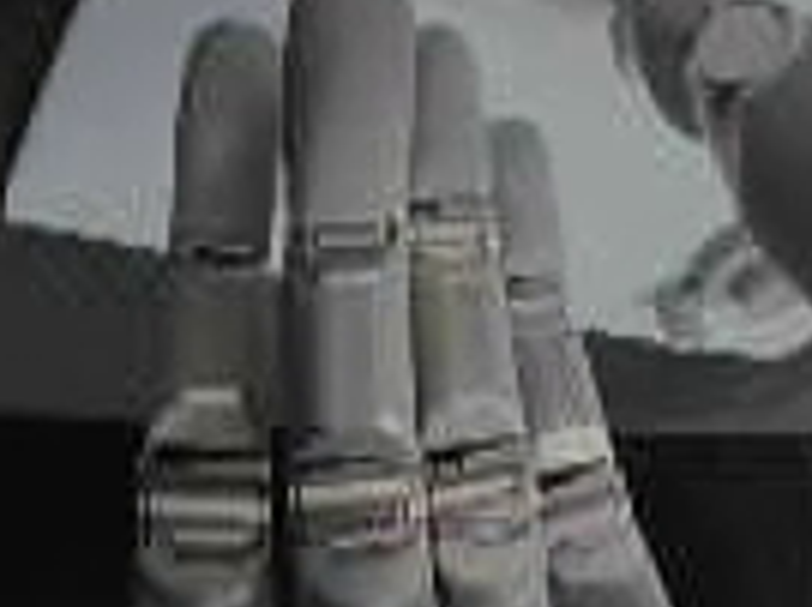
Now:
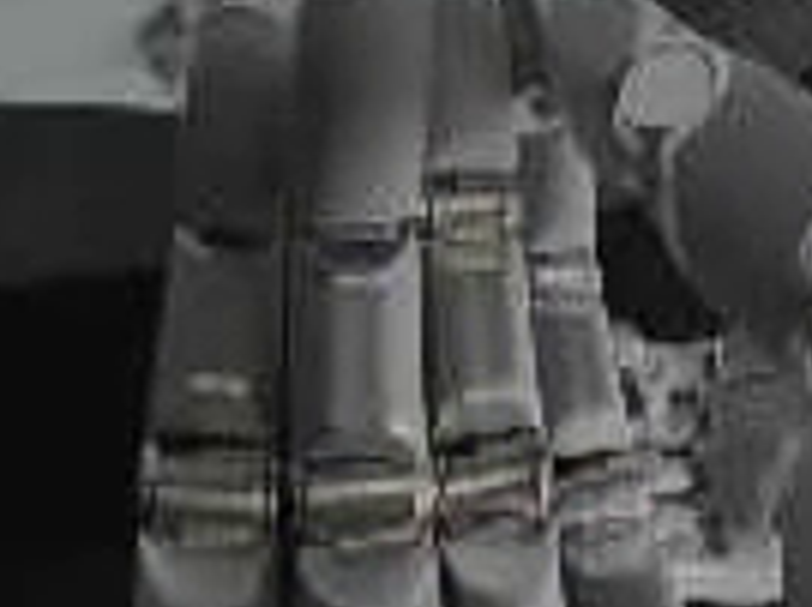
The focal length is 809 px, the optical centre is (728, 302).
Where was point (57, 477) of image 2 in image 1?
hidden
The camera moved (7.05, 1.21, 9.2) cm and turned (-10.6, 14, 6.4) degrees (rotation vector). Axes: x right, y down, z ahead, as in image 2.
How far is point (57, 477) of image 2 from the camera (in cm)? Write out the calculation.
Same point in image 1: hidden, so can't triangulate
Depth ~ 27.3 cm
